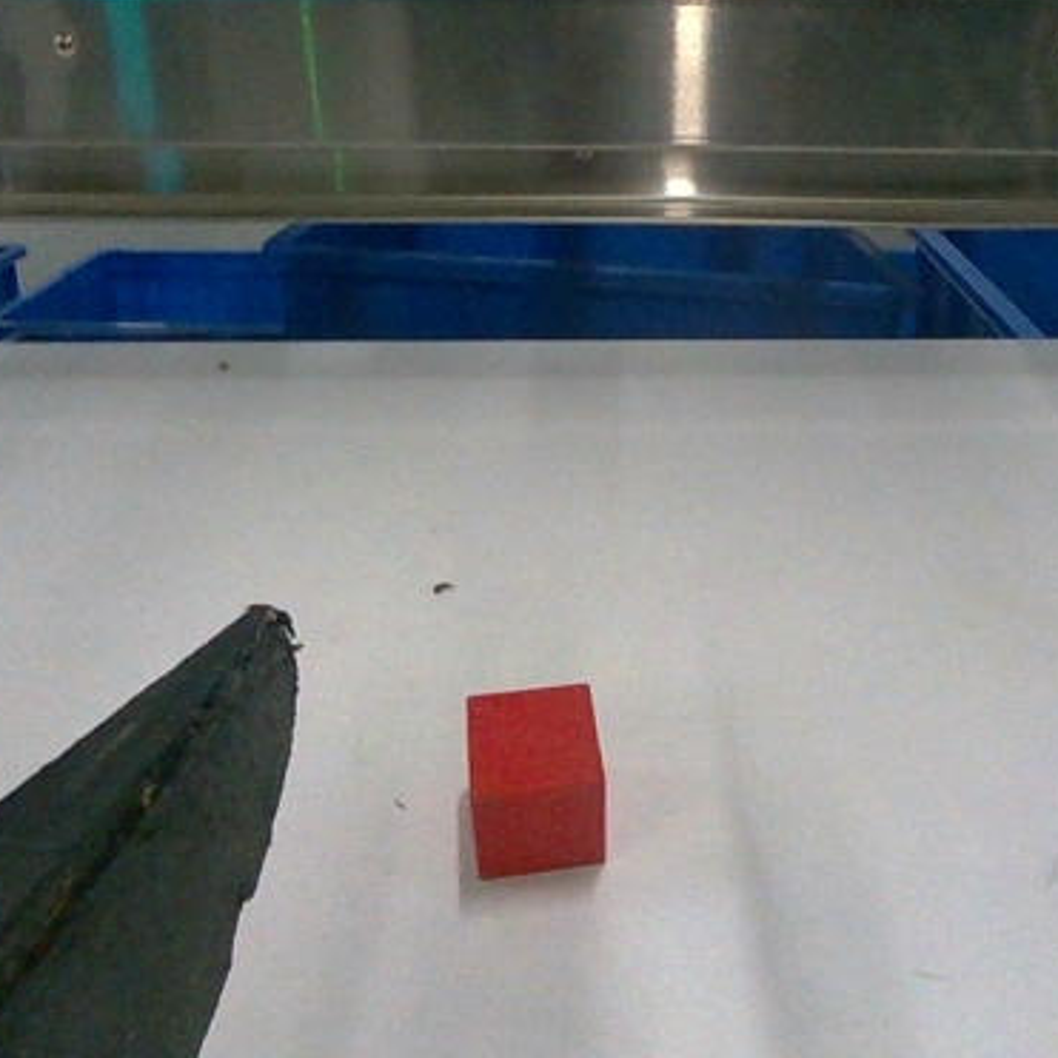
the magnetic block width, estimated (centimeters) ... 3.4
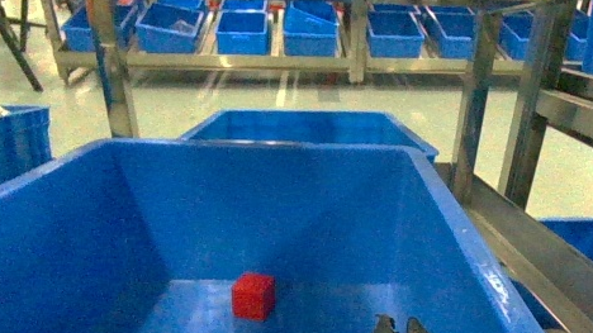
the block width, estimated (centimeters) ... 4.5
